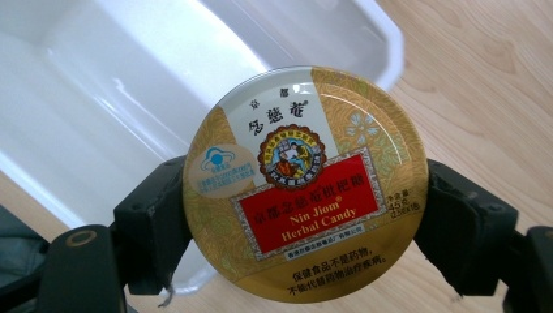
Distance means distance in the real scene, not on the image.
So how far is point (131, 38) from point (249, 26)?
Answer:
Measured point to point, point (131, 38) and point (249, 26) are 4.2 inches apart.
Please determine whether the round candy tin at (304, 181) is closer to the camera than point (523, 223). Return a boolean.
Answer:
true
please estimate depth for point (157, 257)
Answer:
From where the picture was taken, point (157, 257) is about 2.7 inches away.
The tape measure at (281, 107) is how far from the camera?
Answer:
This photo doesn't show any tape measure.
